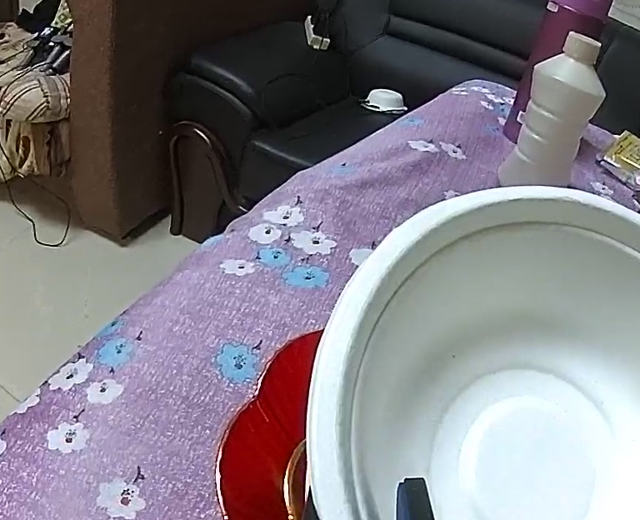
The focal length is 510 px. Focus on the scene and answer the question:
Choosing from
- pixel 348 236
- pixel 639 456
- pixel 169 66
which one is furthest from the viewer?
pixel 169 66

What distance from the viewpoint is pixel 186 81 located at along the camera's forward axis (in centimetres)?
124.1

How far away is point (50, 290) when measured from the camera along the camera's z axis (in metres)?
1.299

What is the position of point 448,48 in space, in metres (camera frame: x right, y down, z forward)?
(0.357, -0.635, 1.395)

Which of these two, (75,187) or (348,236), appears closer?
(348,236)

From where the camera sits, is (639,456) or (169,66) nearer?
(639,456)

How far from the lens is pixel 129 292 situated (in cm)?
132.4

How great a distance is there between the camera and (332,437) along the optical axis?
98mm

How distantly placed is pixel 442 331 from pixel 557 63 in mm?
327

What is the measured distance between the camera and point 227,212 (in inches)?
53.95

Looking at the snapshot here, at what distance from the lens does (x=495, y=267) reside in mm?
146

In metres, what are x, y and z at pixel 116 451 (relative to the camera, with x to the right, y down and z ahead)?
(-0.091, 0.079, 0.202)

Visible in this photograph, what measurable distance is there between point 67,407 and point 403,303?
6.85 inches

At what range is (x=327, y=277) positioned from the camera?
0.301 metres

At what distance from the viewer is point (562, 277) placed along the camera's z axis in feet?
0.488

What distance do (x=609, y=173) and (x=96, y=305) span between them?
121.1 centimetres

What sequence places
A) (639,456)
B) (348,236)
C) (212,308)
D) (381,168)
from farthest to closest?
(381,168), (348,236), (212,308), (639,456)

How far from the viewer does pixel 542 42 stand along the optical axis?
0.472 meters

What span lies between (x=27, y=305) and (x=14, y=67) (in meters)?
0.958

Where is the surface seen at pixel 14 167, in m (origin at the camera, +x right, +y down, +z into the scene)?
(-0.959, -0.332, 1.407)

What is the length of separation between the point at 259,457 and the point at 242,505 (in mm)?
20

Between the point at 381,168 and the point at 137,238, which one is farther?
the point at 137,238

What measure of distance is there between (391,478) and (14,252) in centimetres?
160.6
